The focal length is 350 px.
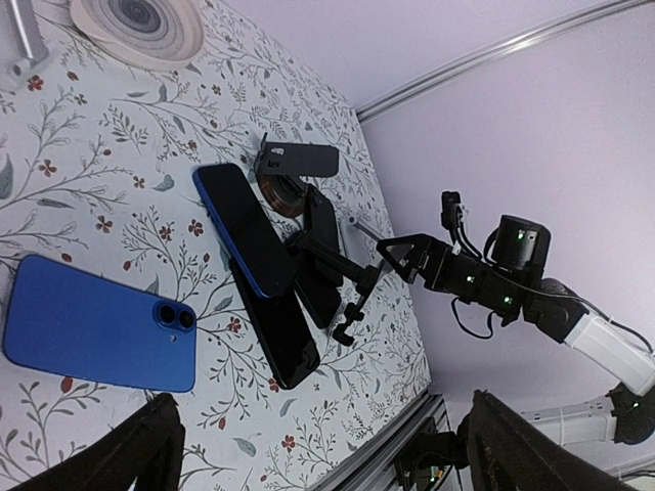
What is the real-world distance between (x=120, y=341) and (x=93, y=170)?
0.133 meters

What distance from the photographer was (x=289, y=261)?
37.7 centimetres

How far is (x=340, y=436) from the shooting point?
374 millimetres

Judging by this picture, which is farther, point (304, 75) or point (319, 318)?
point (304, 75)

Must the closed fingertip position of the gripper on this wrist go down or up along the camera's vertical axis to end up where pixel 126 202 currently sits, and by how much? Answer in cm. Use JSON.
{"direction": "up", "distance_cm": 8.3}

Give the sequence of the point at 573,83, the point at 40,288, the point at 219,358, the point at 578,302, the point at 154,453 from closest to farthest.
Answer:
the point at 154,453, the point at 40,288, the point at 219,358, the point at 578,302, the point at 573,83

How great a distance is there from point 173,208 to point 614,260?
2.560ft

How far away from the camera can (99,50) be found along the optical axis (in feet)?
0.838

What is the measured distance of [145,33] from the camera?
300 mm

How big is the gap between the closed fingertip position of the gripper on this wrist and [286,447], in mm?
257

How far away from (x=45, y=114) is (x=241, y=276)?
0.230 meters

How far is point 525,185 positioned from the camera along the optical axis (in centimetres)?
67.0

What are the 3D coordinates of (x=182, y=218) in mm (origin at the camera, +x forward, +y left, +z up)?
(297, 128, 20)

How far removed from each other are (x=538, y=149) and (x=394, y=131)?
1.198 feet

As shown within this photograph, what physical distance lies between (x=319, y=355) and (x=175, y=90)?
33.8cm

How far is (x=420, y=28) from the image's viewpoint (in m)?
0.641

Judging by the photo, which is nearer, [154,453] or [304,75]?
[154,453]

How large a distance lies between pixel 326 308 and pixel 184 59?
0.342m

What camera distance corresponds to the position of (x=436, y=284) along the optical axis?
44.0cm

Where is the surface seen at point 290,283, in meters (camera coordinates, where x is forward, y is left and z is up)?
(0.361, 0.035, -0.045)

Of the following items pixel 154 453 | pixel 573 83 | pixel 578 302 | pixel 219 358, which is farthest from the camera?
pixel 573 83

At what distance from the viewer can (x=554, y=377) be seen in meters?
0.587

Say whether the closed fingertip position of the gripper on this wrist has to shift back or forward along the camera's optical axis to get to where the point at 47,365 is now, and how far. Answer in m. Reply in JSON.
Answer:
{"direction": "forward", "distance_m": 0.061}

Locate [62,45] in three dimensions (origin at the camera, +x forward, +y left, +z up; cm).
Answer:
(21.9, 23.5, 17.6)

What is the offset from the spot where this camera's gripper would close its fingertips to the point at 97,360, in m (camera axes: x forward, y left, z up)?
(0.092, 0.147, -0.026)

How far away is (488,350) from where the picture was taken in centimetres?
67.3

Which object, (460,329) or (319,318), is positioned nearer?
(319,318)
